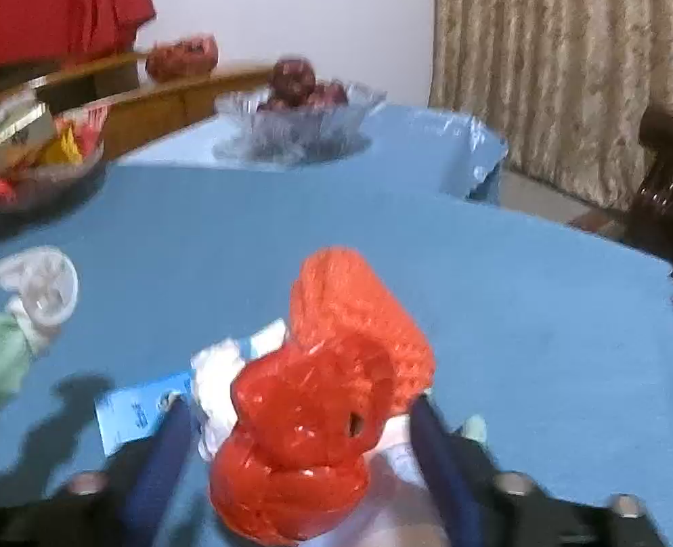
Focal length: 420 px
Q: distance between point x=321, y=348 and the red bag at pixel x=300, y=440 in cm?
2.8 cm.
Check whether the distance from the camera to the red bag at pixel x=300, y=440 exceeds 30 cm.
Nope.
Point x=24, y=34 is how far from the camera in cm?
84.2 cm.
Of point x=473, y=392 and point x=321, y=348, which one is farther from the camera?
Point x=473, y=392.
